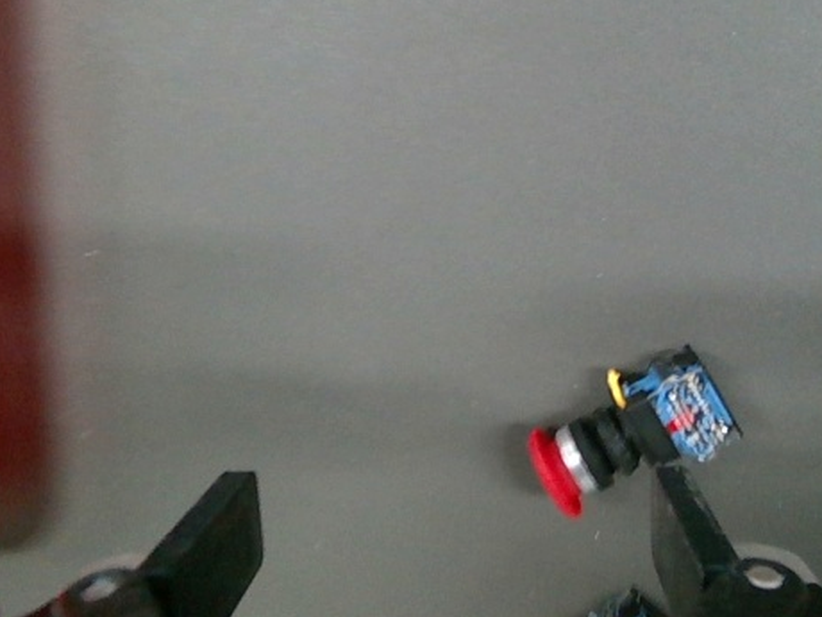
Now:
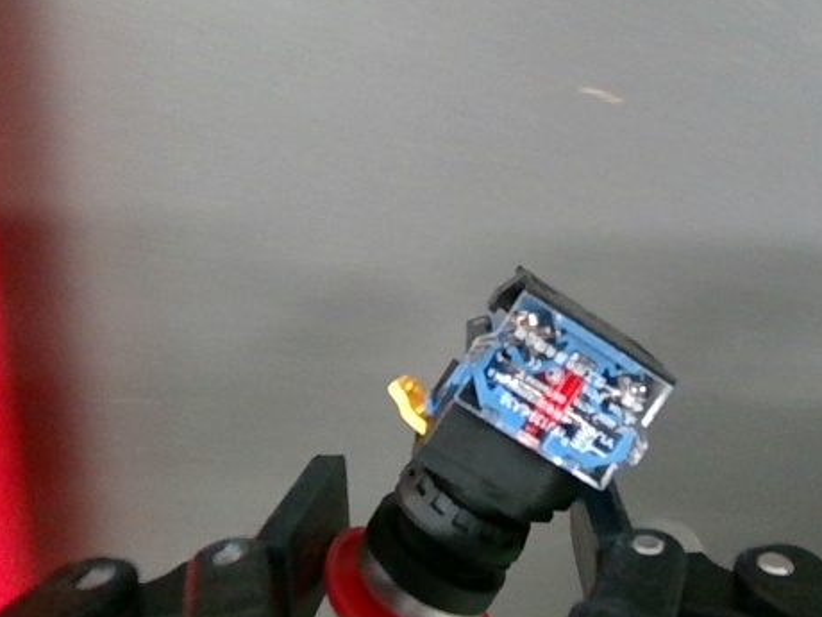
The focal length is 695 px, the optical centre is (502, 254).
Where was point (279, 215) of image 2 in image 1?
[226, 84]
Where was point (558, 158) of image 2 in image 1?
[473, 36]
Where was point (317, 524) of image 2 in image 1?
on the gripper
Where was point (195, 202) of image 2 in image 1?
[153, 71]
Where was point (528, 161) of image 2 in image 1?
[446, 39]
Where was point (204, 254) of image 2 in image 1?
[160, 119]
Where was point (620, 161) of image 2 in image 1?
[530, 41]
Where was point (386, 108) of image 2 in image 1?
out of view
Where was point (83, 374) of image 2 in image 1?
[52, 228]
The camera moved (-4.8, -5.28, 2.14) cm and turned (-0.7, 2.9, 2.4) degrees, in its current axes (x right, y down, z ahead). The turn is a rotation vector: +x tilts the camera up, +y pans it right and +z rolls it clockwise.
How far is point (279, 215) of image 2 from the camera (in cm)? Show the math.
In image 1: (226, 84)
Lens distortion: small
Without the rotation = (226, 84) rotated by (0.7, -2.9, -2.4) degrees = (176, 84)
Disparity in y = 84 - 215 = -131 px
Pixels from centre = 84 - 254 = -170 px
Depth = (focal length × move down - pixels from centre × move ahead) / disparity = (695 × (-5.28) - (-170) × 2.14) / (-131) = (-3669.6 - (-363.8)) / (-131) = -3305.8 / (-131) = 25.2 cm
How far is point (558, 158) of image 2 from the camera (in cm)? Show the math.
In image 1: (473, 36)
Lens distortion: small
Without the rotation = (473, 36) rotated by (0.7, -2.9, -2.4) degrees = (428, 28)
Disparity in x = 428 - 558 = -130 px
Pixels from centre = 428 - 502 = -74 px
Depth = (focal length × move right - pixels from centre × move ahead) / disparity = (695 × (-4.8) - (-74) × 2.14) / (-130) = (-3336 - (-158.36)) / (-130) = -3177.64 / (-130) = 24.4 cm
